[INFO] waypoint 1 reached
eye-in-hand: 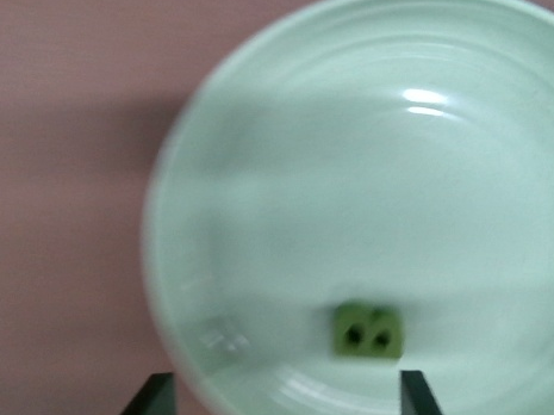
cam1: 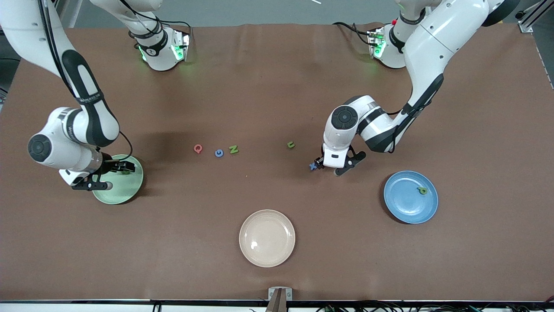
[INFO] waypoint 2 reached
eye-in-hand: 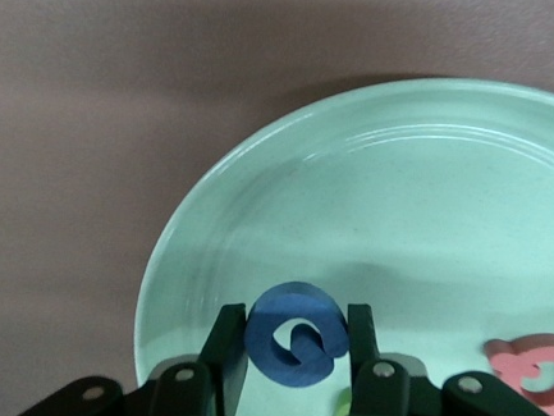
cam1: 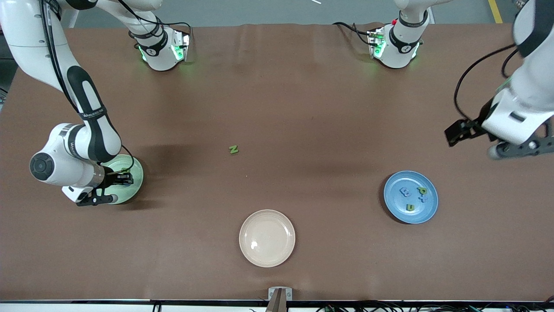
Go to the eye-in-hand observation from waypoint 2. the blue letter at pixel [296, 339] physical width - 3.0 cm
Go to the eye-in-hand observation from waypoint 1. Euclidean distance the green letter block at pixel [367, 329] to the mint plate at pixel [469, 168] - 7.9 cm
